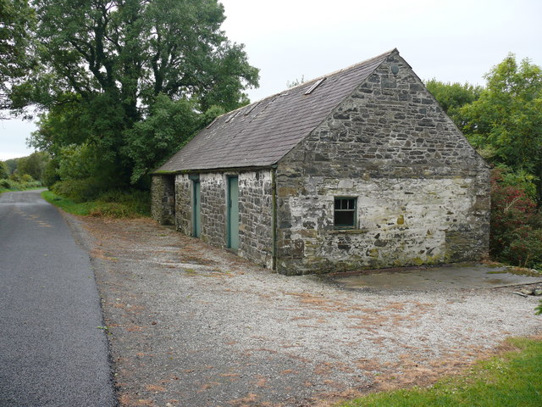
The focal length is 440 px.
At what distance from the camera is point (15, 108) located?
966 inches

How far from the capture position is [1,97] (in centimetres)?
1955

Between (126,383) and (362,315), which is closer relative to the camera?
(126,383)

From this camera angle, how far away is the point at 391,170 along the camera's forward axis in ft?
40.2

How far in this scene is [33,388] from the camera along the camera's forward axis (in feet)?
14.6

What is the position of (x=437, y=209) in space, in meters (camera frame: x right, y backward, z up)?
(4.90, -12.84, -0.19)

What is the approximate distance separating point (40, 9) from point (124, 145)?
874 centimetres

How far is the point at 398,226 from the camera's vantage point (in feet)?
40.6

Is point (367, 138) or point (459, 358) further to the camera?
point (367, 138)

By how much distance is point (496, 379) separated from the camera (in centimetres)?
513

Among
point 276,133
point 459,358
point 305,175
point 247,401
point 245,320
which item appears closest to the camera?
point 247,401

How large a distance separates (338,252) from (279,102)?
7.14m

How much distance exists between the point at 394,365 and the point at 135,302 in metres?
4.72

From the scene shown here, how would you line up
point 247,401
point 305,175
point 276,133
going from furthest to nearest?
point 276,133
point 305,175
point 247,401

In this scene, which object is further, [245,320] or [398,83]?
[398,83]

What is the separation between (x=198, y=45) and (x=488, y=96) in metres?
17.3

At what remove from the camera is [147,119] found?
2373cm

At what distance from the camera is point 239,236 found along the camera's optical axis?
44.6ft

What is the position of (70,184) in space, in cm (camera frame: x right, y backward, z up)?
(-1538, -3350, 146)

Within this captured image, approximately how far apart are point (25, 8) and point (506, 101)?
72.6 feet

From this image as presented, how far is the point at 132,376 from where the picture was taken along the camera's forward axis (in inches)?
194

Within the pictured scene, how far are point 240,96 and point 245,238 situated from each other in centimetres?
1902

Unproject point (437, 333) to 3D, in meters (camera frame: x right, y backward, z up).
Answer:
(2.60, -6.83, -2.03)
